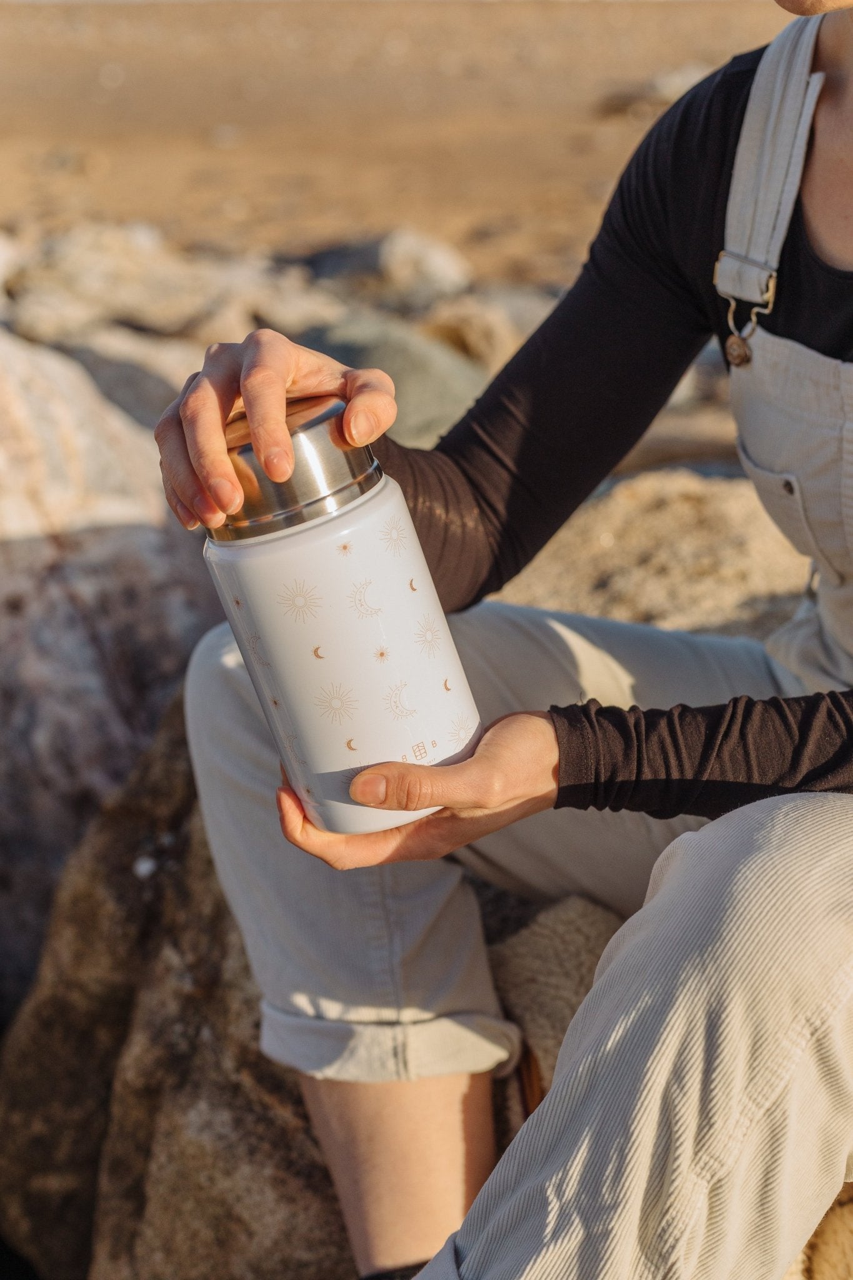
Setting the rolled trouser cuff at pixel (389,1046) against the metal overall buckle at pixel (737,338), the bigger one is the rolled trouser cuff.
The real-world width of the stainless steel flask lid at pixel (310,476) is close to 3 inches.
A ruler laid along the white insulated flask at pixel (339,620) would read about 7 inches.
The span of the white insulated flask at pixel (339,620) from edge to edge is 3 inches.
